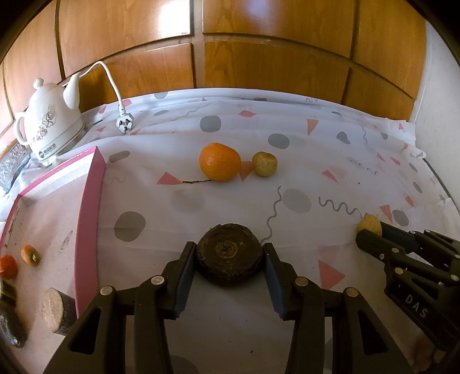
With y measured upward from the image's bottom edge, which of the dark brown fruit at (229, 251) or the orange fruit at (219, 161) comes first when sorting by y ascending?
a: the dark brown fruit
b: the orange fruit

a

After applying np.flipud to the image, which would appear higher, the dark brown fruit at (229, 251) or the orange fruit at (219, 161)?
a: the orange fruit
b: the dark brown fruit

b

